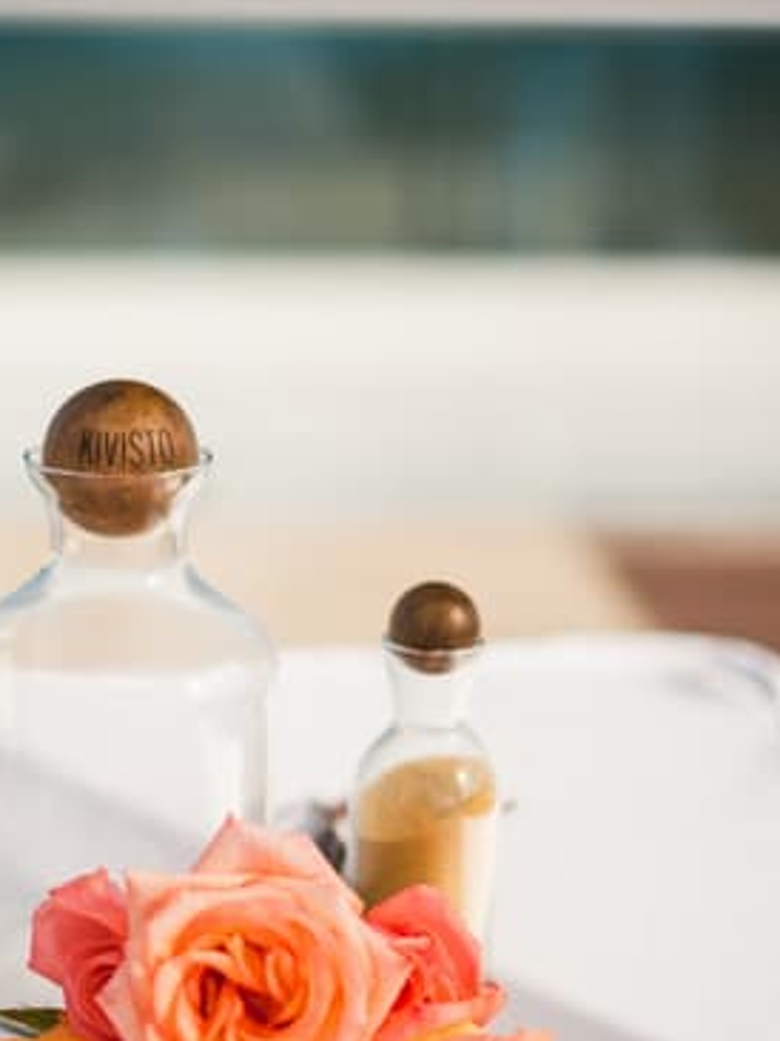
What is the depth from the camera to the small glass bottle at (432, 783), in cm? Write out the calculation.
Edges: (441, 580), (410, 889)
Physical size across the view ≈ 12.8 cm
Apparent size = √((441 - 410)² + (889 - 580)²) = 311 px
Focal length ≈ 2000 px
Distance = focal length · physical size / apparent size = 2000 · 12.8 / 311 = 82.3 cm
